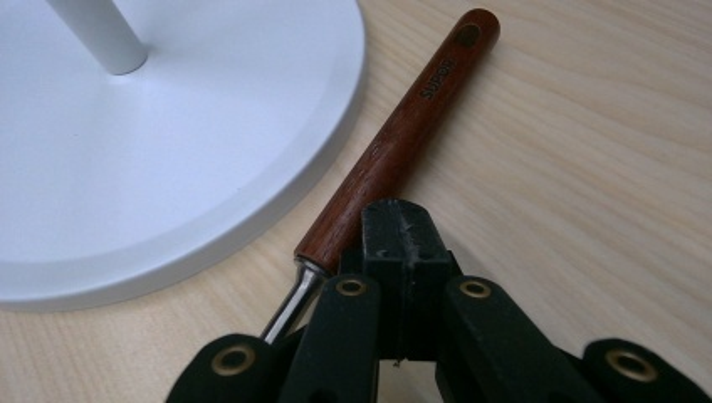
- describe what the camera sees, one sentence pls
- A black gripper over a light wood-grain surface, with a brown wooden-handled utensil marked SUPOR lying next to a round white base with a post.
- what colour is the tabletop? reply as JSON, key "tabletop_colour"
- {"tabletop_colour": "light beige"}
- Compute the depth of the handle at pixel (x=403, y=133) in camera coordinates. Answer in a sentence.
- Its depth is about 12.5 centimetres.
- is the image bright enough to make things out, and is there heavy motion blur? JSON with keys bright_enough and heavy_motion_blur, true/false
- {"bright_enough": true, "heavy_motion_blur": false}
